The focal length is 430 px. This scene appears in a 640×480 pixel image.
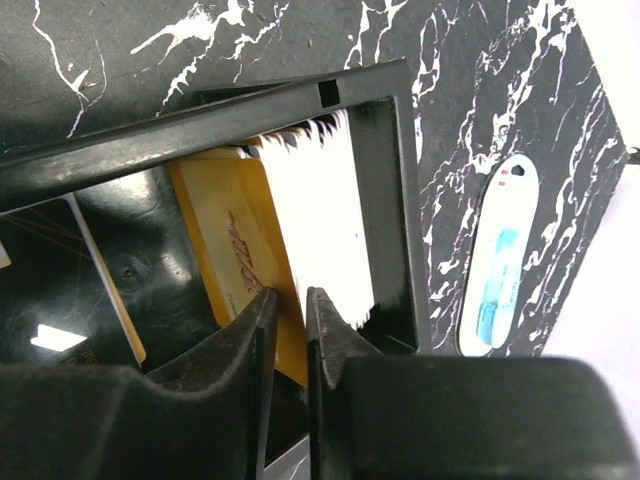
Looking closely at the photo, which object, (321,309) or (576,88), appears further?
(576,88)

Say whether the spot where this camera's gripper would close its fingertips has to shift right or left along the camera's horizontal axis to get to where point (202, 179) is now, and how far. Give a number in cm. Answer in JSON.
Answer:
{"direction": "left", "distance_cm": 3.1}

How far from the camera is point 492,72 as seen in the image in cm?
29.4

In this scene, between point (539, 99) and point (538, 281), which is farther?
point (538, 281)

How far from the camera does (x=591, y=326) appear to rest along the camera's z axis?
47.6 centimetres

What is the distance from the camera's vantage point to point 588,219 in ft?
1.484

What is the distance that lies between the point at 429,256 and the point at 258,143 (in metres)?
0.204

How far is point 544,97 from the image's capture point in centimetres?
34.2

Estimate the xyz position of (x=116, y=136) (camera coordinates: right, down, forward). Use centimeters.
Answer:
(-4.3, -2.2, 9.0)

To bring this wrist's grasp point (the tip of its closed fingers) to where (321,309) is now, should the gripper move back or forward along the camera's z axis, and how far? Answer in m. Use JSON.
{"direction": "back", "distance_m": 0.033}

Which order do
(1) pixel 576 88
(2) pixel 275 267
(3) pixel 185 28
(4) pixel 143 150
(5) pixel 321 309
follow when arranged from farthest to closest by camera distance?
(1) pixel 576 88 > (3) pixel 185 28 > (2) pixel 275 267 > (5) pixel 321 309 > (4) pixel 143 150

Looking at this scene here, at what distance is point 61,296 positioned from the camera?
155mm

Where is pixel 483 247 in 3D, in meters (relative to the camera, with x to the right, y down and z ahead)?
(0.124, 0.006, 0.332)

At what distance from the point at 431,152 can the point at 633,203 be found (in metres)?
0.374

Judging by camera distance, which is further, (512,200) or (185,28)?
(512,200)

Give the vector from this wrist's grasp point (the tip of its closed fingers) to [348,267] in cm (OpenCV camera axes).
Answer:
(2.1, -0.9, 1.4)

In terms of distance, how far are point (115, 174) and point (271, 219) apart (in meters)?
0.050

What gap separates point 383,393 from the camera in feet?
0.105

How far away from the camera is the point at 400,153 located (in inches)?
5.76

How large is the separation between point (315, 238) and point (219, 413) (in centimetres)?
9.3

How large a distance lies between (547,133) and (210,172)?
315mm

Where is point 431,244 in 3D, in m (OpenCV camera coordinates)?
(0.075, 0.003, 0.296)

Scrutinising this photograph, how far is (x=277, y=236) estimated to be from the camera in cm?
13.4

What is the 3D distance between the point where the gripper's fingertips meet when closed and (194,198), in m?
0.053

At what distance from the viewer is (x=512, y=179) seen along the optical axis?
33.5 centimetres

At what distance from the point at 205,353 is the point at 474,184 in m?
0.268

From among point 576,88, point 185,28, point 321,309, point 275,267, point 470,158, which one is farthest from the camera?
point 576,88
